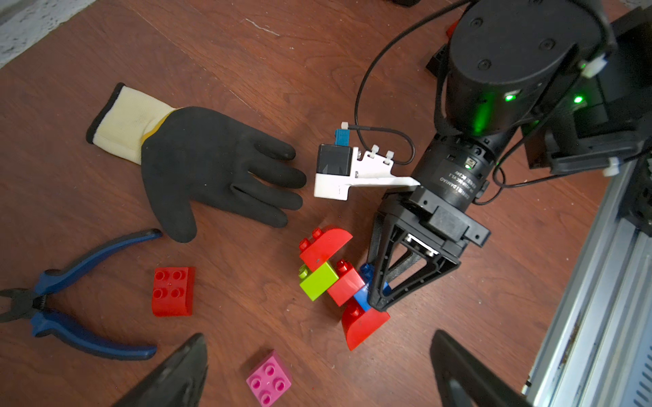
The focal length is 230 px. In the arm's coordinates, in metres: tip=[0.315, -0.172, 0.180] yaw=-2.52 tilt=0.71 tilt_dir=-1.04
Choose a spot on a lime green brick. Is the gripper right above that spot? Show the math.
Lime green brick: at (318, 286)
Spot straight below the gripper: (311, 298)
Error right in the picture ≈ 0.006 m
Error up in the picture ≈ 0.010 m
Picture right, in the arm's axes = (cos(yaw), sin(yaw)) = (cos(-2.52), sin(-2.52)) = (-0.813, -0.582)
Picture up, in the arm's axes = (-sin(yaw), cos(yaw)) = (0.582, -0.813)
Move = error right × picture right + error up × picture up = 0.006 × (-0.813, -0.582) + 0.010 × (0.582, -0.813) = (0.001, -0.012) m
Goal = tip + move = (0.315, -0.172) + (0.001, -0.012) = (0.316, -0.184) m
Distance to move = √(0.001² + (-0.012)²) = 0.012 m
Lined up (within 0.02 m)? 0.012 < 0.02, so yes
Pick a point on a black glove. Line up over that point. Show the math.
Black glove: at (212, 165)
Spot straight below the gripper: (311, 298)
Error right in the picture ≈ -0.112 m
Error up in the picture ≈ 0.131 m
Picture right, in the arm's axes = (cos(yaw), sin(yaw)) = (cos(-2.52), sin(-2.52)) = (-0.813, -0.582)
Picture up, in the arm's axes = (-sin(yaw), cos(yaw)) = (0.582, -0.813)
Move = error right × picture right + error up × picture up = -0.112 × (-0.813, -0.582) + 0.131 × (0.582, -0.813) = (0.167, -0.041) m
Goal = tip + move = (0.315, -0.172) + (0.167, -0.041) = (0.482, -0.213) m
Distance to move = √(0.167² + (-0.041)²) = 0.172 m
Lined up already (within 0.02 m)? 0.172 ≥ 0.02, so no
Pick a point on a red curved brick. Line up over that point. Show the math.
Red curved brick: at (325, 245)
Spot straight below the gripper: (311, 298)
Error right in the picture ≈ 0.011 m
Error up in the picture ≈ 0.045 m
Picture right, in the arm's axes = (cos(yaw), sin(yaw)) = (cos(-2.52), sin(-2.52)) = (-0.813, -0.582)
Picture up, in the arm's axes = (-sin(yaw), cos(yaw)) = (0.582, -0.813)
Move = error right × picture right + error up × picture up = 0.011 × (-0.813, -0.582) + 0.045 × (0.582, -0.813) = (0.017, -0.043) m
Goal = tip + move = (0.315, -0.172) + (0.017, -0.043) = (0.332, -0.215) m
Distance to move = √(0.017² + (-0.043)²) = 0.046 m
Lined up already (within 0.02 m)? 0.046 ≥ 0.02, so no
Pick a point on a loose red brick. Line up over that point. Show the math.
Loose red brick: at (172, 290)
Spot straight below the gripper: (311, 298)
Error right in the picture ≈ -0.138 m
Error up in the picture ≈ 0.007 m
Picture right, in the arm's axes = (cos(yaw), sin(yaw)) = (cos(-2.52), sin(-2.52)) = (-0.813, -0.582)
Picture up, in the arm's axes = (-sin(yaw), cos(yaw)) = (0.582, -0.813)
Move = error right × picture right + error up × picture up = -0.138 × (-0.813, -0.582) + 0.007 × (0.582, -0.813) = (0.116, 0.075) m
Goal = tip + move = (0.315, -0.172) + (0.116, 0.075) = (0.431, -0.097) m
Distance to move = √(0.116² + 0.075²) = 0.138 m
Lined up already (within 0.02 m)? 0.138 ≥ 0.02, so no
